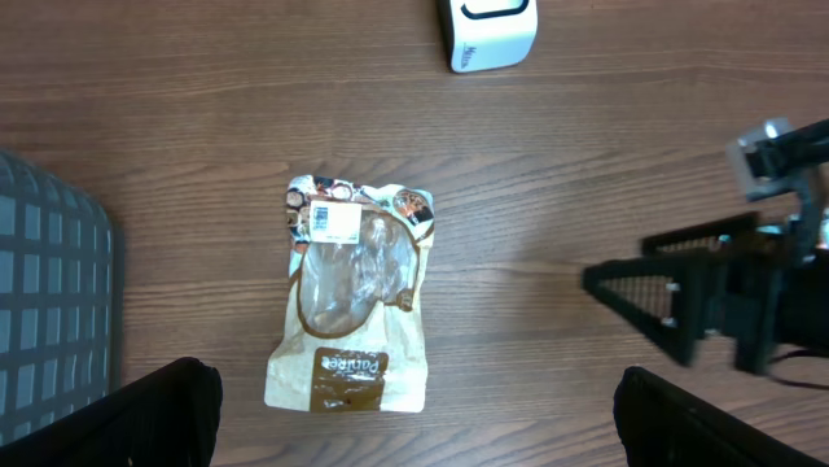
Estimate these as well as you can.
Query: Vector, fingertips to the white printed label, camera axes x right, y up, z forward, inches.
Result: (-3.1, 2.0, 12.4)
